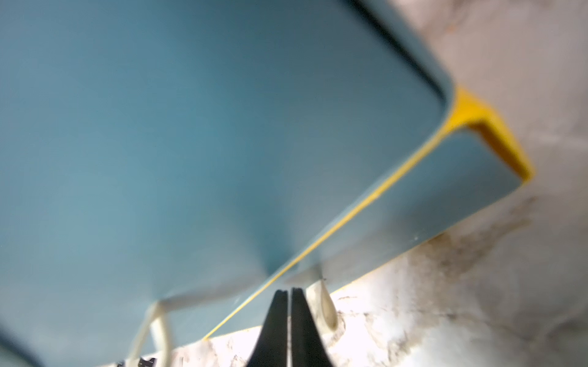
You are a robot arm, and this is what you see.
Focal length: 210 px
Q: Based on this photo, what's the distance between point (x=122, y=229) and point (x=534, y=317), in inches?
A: Roughly 5.2 inches
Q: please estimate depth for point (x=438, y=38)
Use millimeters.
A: Roughly 115 millimeters
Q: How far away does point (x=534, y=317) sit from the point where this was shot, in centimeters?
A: Roughly 7.4 centimeters
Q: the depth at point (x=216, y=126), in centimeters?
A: Roughly 3.5 centimeters
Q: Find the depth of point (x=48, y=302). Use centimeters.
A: Roughly 5.6 centimeters
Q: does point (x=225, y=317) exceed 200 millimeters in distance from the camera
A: Nope
